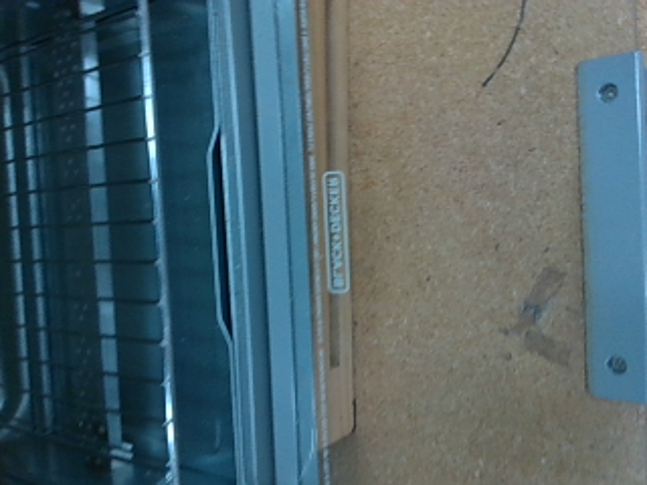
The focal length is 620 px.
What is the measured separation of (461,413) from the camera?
1.111 ft

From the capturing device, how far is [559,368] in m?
0.31

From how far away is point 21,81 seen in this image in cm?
41.8

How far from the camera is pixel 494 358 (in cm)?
32.6

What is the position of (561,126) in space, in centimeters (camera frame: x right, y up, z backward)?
(10.9, 5.5, -29.9)

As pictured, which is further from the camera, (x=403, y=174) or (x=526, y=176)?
(x=403, y=174)

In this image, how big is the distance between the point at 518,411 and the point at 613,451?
0.05m

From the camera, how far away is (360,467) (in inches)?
14.91

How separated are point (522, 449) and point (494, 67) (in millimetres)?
196

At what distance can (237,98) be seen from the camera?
0.996 feet

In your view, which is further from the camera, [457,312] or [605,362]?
[457,312]

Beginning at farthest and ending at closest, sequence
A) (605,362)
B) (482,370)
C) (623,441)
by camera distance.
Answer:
(482,370) > (623,441) > (605,362)

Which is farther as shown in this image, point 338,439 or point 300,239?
point 338,439

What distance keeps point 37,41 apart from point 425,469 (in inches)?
14.12

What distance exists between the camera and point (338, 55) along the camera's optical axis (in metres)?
0.36

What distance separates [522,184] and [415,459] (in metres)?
0.17

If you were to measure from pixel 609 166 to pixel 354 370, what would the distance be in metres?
0.20

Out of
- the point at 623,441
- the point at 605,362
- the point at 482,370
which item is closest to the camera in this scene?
the point at 605,362

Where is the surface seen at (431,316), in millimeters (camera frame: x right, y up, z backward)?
(55, -42, -345)

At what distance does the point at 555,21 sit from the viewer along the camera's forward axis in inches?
11.69

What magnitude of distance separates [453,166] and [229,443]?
19.5cm

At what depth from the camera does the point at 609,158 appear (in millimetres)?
230

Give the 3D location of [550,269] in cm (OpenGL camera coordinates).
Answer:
(10.7, -1.4, -30.6)
